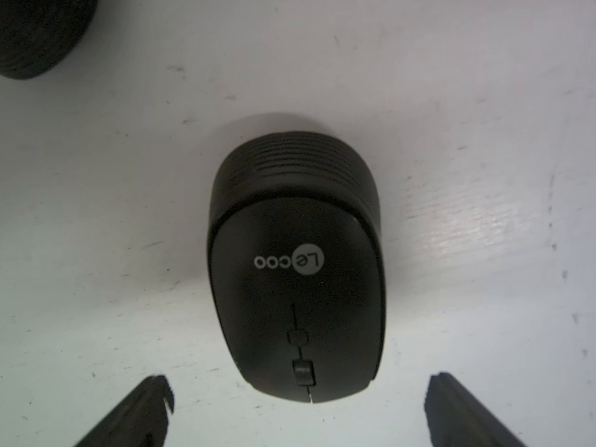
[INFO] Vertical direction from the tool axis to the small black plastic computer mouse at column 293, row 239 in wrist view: up
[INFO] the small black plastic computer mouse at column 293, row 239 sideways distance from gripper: left 0.2 centimetres
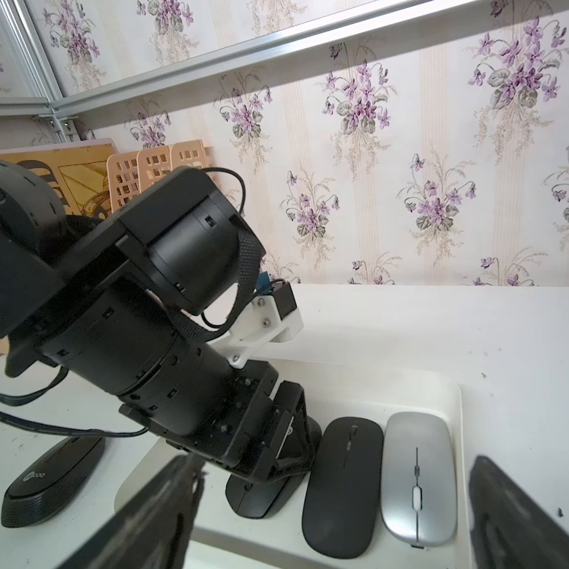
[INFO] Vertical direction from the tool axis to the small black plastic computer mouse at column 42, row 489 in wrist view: down
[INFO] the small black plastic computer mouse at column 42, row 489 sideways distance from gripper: left 25.8 centimetres
